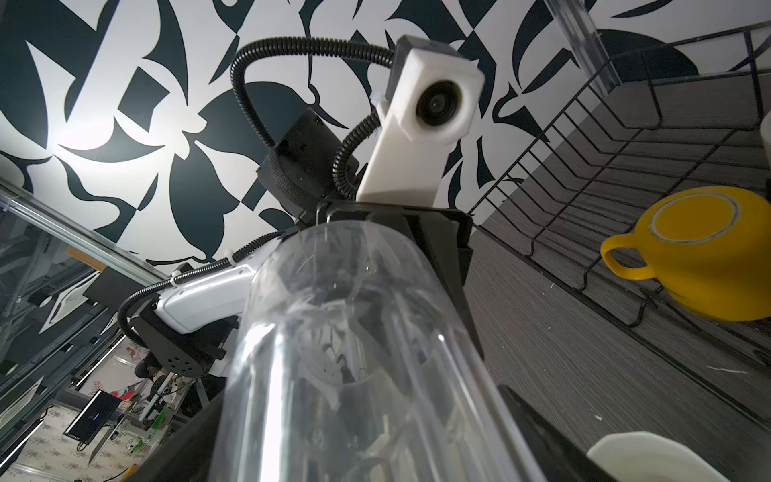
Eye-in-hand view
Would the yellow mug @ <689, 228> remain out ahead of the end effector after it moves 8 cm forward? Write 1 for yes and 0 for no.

1

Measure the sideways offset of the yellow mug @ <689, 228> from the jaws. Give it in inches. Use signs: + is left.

-10.3

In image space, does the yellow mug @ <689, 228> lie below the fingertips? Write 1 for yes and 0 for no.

0

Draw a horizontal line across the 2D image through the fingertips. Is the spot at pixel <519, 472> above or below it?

below

